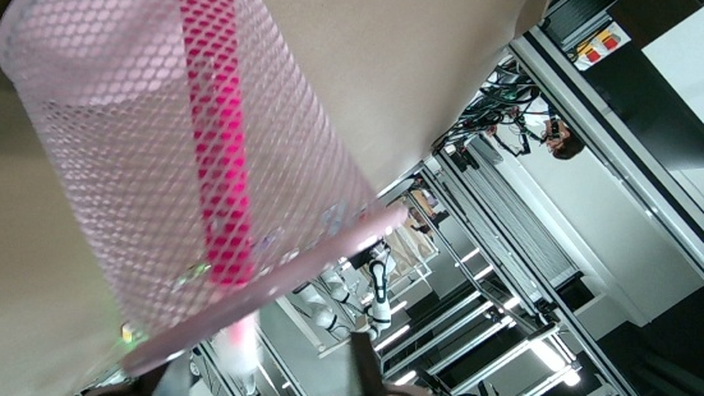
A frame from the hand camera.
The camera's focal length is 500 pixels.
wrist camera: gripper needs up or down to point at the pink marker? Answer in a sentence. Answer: In the wrist camera image, pointing straight at the pink marker requires the gripper to move up.
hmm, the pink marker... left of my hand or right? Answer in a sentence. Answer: Relative to the end effector, the pink marker falls on the left.
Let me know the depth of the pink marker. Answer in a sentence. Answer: The camera sees the pink marker at a depth of 5.3 inches.
